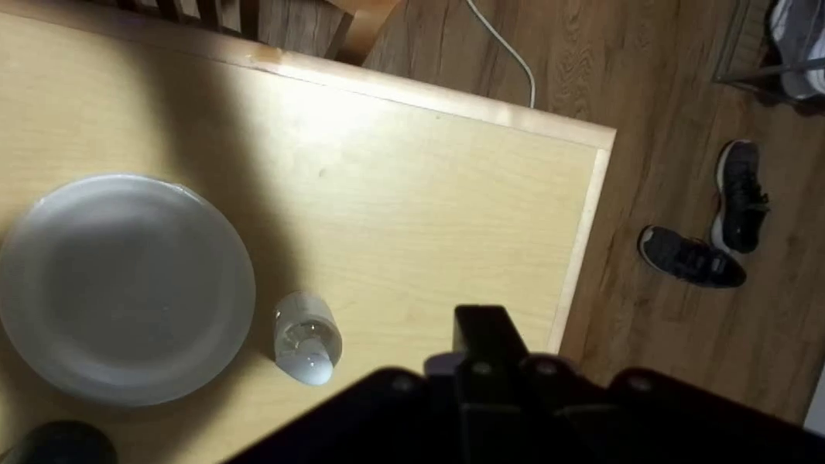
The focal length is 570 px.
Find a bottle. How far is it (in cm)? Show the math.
Position in the image: (307, 334)
Edge pixels: (275, 338), (340, 338)
Apparent size = 340 - 275 = 65 px
Physical size ≈ 5.5 cm
Depth = focal length × physical size / apparent size = 570 × 5.5 / 65 = 48.2 cm
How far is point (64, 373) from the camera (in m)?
0.527
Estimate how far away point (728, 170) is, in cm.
153.9
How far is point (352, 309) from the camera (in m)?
0.588
